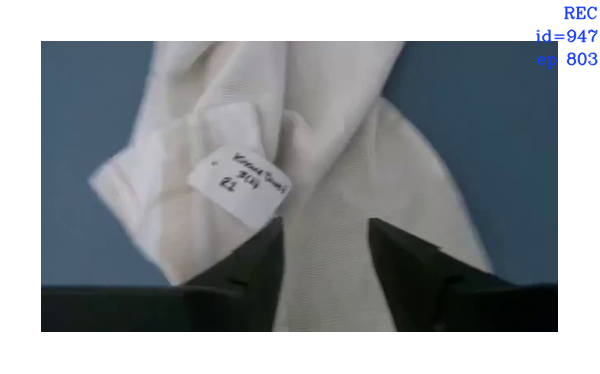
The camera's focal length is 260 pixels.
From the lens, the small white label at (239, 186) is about 14 centimeters away.
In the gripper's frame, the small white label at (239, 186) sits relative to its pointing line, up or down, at 1 centimeter up.
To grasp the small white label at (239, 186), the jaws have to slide left.
